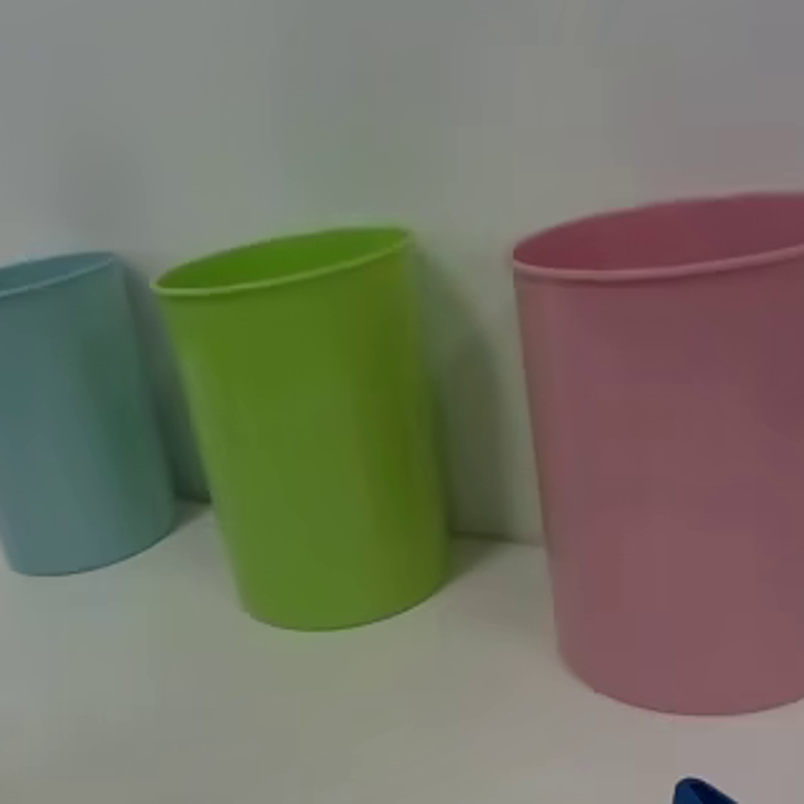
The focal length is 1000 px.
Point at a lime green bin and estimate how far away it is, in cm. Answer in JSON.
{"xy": [309, 393], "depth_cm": 54.3}
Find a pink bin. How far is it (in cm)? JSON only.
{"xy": [696, 415], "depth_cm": 40.6}
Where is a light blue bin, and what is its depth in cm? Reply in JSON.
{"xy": [51, 398], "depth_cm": 70.5}
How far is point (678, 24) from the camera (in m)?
0.458
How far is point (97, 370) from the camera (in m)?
0.722
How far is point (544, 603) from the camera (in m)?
0.608
